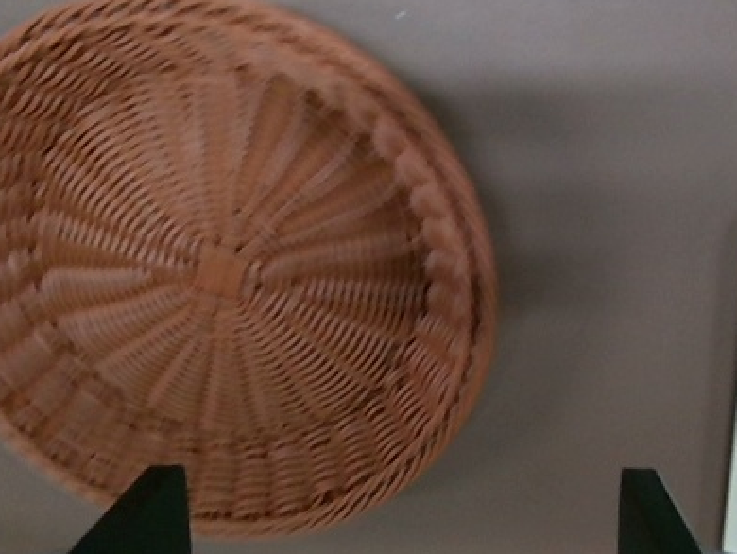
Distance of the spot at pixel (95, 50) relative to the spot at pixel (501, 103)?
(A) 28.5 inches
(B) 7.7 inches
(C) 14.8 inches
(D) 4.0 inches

(B)

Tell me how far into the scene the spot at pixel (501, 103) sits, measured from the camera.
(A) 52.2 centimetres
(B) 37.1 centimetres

(B)

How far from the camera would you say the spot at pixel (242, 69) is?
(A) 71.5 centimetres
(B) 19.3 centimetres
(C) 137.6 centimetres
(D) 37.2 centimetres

(D)

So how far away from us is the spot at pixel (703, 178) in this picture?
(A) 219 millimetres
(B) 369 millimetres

(B)

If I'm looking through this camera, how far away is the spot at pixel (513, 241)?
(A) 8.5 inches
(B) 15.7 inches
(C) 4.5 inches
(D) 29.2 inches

(B)

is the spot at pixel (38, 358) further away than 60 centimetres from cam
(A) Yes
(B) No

(B)

